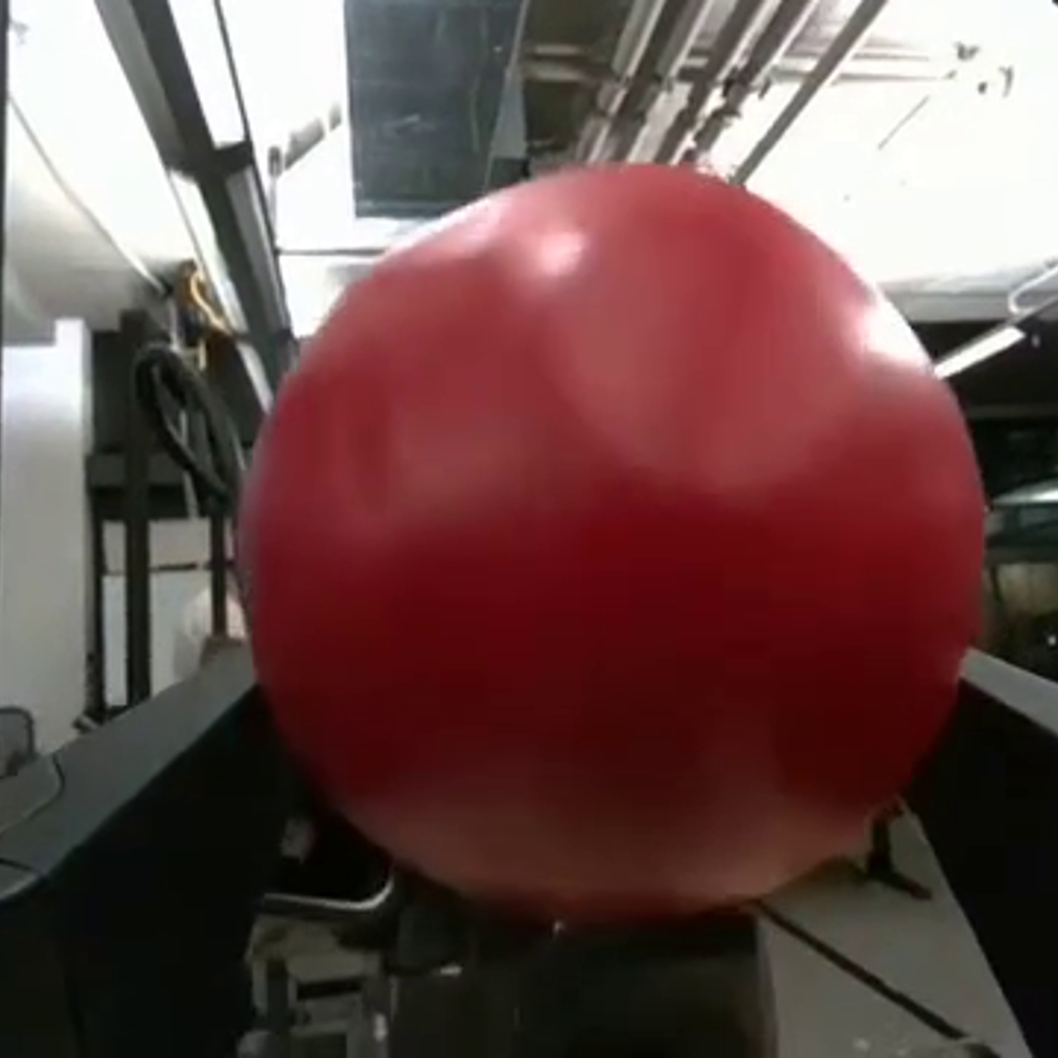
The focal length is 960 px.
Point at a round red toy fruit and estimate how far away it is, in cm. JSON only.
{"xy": [615, 512], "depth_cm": 7.1}
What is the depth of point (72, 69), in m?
2.641
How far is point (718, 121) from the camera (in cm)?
325.8
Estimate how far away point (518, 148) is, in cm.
297.5
